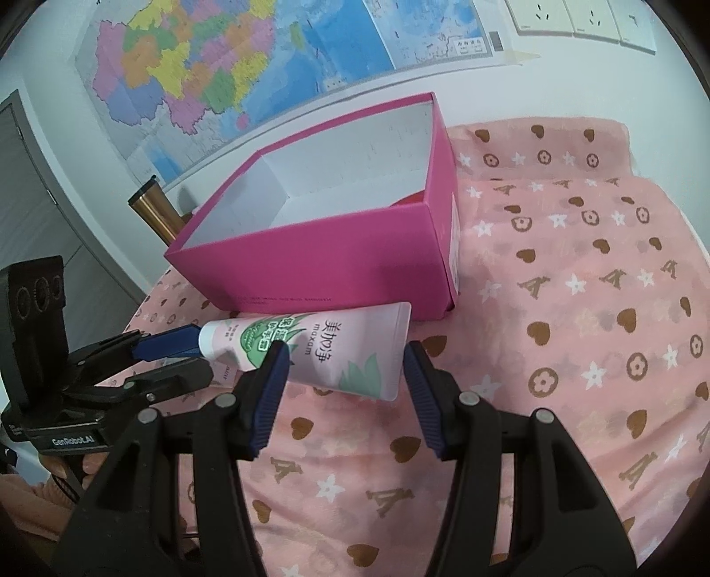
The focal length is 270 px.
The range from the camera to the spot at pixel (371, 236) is 15.0 centimetres.
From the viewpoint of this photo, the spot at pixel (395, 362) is 11.6 centimetres away.
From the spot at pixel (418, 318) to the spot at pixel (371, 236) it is 8.5 centimetres.
